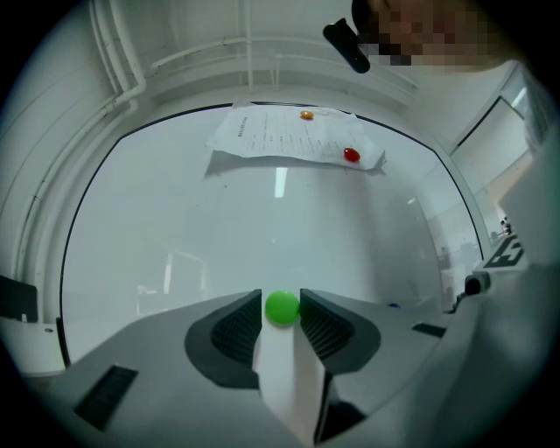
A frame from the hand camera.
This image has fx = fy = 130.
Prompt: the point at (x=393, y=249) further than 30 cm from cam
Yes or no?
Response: no

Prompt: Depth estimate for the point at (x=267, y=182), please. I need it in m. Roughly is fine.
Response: Roughly 0.16 m from the viewpoint.

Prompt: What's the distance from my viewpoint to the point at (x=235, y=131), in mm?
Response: 185 mm from the camera.

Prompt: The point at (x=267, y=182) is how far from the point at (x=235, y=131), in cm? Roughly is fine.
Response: Estimated: 12 cm.

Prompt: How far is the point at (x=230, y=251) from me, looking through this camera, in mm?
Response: Maybe 122 mm.

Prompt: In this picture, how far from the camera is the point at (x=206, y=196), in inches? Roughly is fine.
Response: Somewhere near 6 in.

